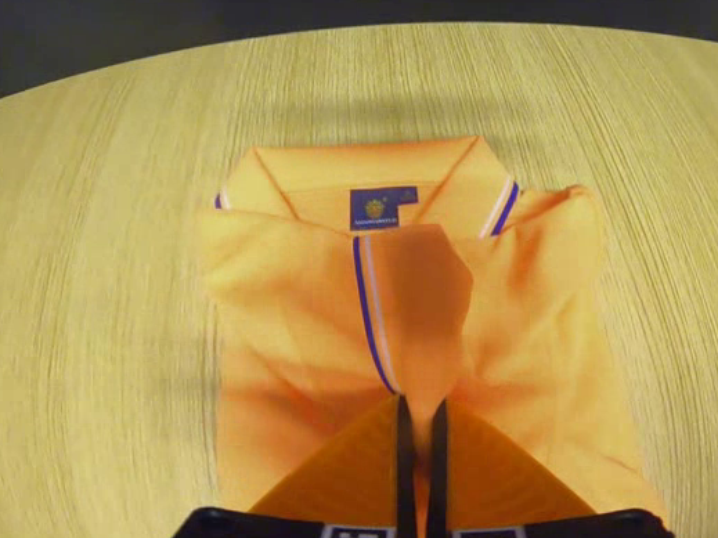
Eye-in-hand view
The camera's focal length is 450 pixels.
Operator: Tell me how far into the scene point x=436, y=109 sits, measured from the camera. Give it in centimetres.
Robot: about 28.4 centimetres
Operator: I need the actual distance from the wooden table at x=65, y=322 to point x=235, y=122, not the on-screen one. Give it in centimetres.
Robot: about 20.8 centimetres
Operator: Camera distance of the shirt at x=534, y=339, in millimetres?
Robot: about 207 millimetres
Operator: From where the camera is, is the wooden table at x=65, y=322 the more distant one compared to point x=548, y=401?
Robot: yes
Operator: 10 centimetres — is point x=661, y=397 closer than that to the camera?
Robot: no
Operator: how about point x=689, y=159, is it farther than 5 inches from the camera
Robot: yes
